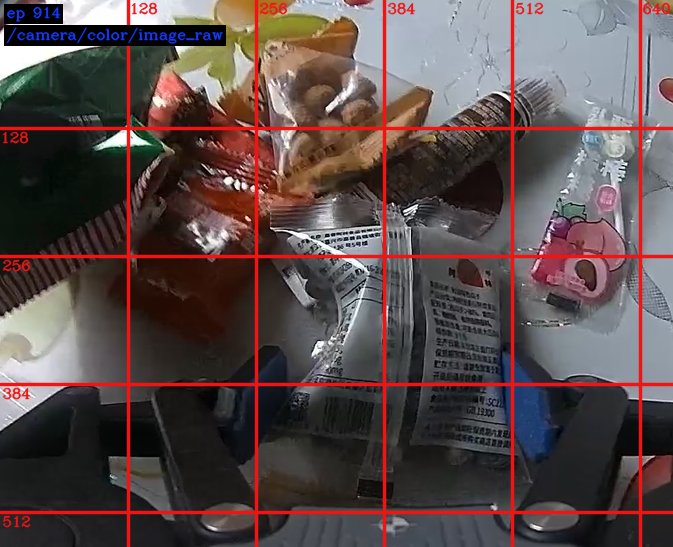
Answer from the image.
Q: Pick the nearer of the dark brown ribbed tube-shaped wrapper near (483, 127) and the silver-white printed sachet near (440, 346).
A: That would be the silver-white printed sachet.
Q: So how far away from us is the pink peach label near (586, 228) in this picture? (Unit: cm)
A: Depth: 18.2 cm.
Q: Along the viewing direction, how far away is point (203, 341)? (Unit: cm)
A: I'd estimate 19.2 cm.
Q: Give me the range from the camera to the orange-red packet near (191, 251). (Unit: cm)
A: I'd estimate 19.0 cm.
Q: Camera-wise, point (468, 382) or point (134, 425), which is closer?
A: Point (134, 425) is closer.
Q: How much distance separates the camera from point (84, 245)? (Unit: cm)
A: It's roughly 15.6 cm from the lens.
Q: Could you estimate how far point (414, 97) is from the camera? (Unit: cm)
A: 18.4 cm, roughly.
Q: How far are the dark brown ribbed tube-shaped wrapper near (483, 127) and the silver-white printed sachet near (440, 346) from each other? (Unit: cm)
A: They're about 9.9 cm apart.
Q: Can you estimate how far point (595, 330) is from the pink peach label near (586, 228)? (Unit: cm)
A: Roughly 3.8 cm.
